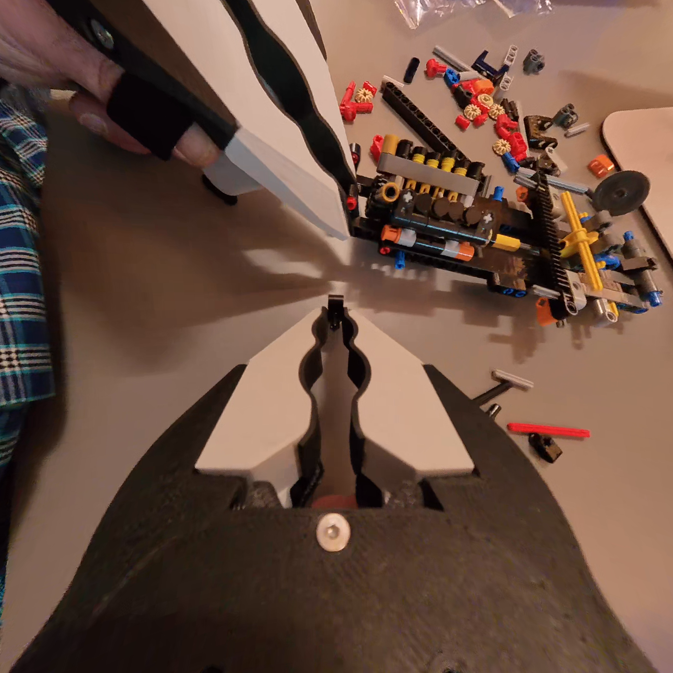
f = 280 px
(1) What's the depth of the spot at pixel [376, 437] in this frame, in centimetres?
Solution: 7.1 centimetres
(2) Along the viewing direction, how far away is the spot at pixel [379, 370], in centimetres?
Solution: 9.2 centimetres
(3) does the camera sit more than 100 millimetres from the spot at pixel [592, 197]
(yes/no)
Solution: Yes
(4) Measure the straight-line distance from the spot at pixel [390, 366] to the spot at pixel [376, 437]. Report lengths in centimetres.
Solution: 2.9 centimetres
